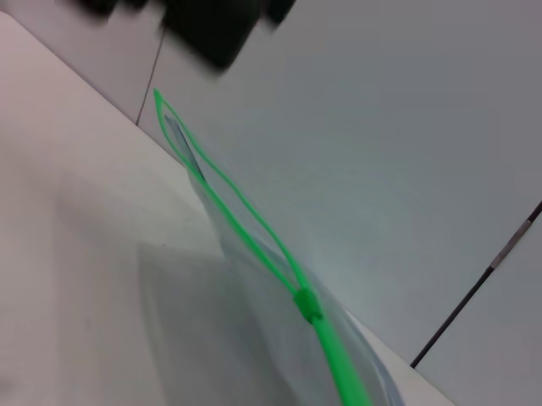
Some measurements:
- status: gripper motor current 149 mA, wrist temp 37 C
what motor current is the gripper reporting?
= 149 mA
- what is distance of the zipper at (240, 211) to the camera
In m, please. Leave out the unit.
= 0.557
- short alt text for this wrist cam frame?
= Clear pouch with partly open green zipper
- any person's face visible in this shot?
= No, none visible
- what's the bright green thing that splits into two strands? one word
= Zipper
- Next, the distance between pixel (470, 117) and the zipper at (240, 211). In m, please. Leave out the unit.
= 0.260
